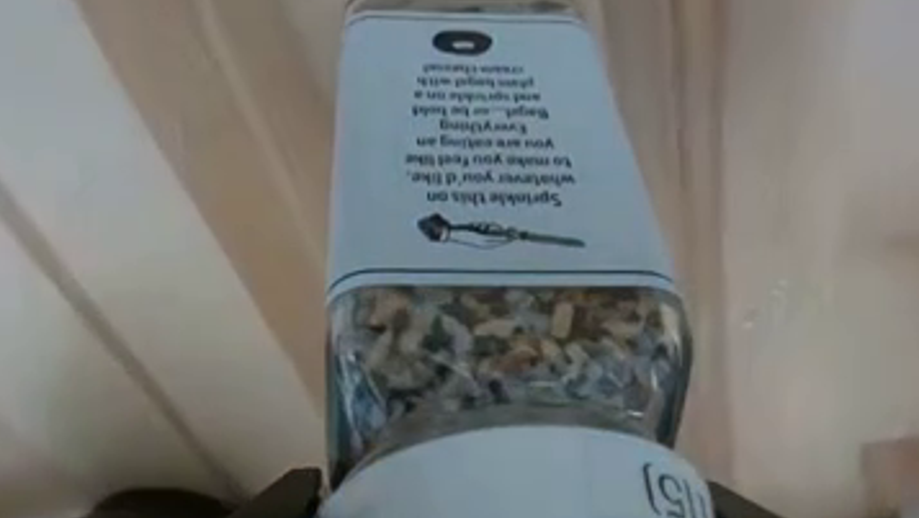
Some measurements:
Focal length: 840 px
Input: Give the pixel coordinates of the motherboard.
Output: I can't spot any motherboard.
